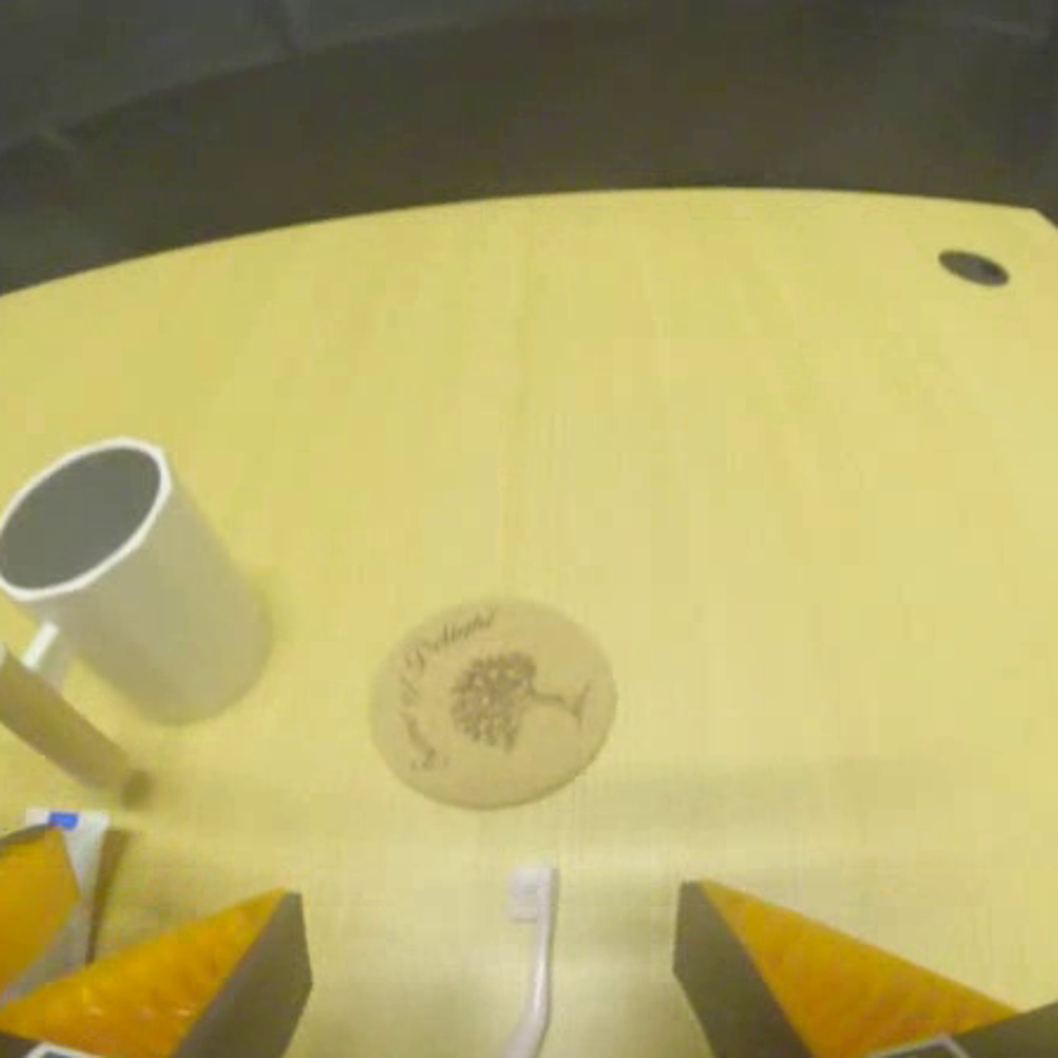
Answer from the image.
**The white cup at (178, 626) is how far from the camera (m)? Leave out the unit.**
0.257

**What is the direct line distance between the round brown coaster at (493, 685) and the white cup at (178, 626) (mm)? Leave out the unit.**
122

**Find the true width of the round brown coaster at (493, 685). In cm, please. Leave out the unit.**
9.4

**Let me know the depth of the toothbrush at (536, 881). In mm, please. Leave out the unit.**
238

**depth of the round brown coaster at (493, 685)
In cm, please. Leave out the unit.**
29.2

